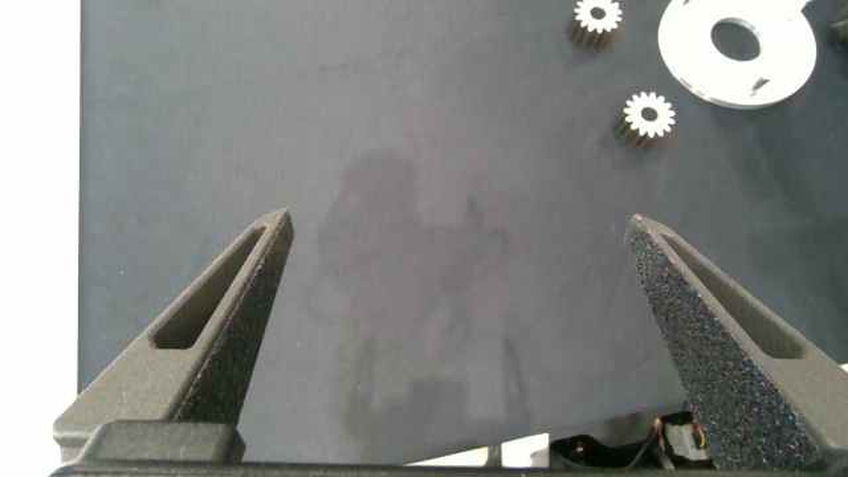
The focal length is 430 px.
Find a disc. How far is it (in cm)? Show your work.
Location: (689, 53)
Endpoints: (660, 54), (816, 54)
Apparent size = 816 - 660 = 156 px
Actual size ≈ 14.0 cm
Distance = focal length · actual size / apparent size = 430 · 14.0 / 156 = 38.6 cm
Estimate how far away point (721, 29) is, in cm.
40.7
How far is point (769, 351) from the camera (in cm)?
8.4
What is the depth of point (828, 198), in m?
0.363
